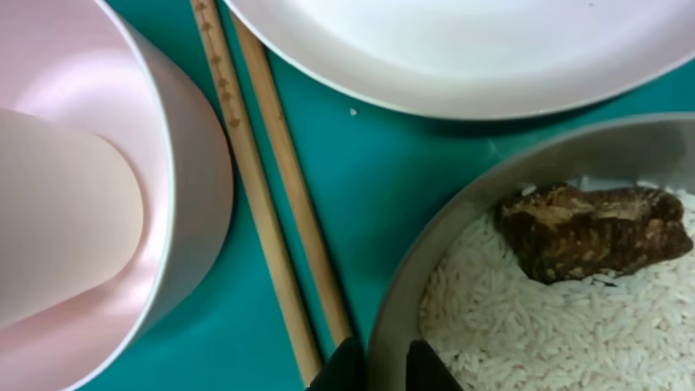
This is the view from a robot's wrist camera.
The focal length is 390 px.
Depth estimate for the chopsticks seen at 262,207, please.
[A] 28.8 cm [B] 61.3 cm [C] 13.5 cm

[C] 13.5 cm

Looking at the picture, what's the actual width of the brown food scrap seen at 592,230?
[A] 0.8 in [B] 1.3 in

[A] 0.8 in

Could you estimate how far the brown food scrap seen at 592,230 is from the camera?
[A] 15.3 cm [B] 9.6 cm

[B] 9.6 cm

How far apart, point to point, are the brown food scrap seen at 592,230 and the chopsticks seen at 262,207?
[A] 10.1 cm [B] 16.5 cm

[A] 10.1 cm

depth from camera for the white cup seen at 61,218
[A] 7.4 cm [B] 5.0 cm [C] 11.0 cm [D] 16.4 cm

[C] 11.0 cm

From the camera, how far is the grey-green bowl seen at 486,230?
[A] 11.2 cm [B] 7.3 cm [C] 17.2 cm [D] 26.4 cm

[A] 11.2 cm

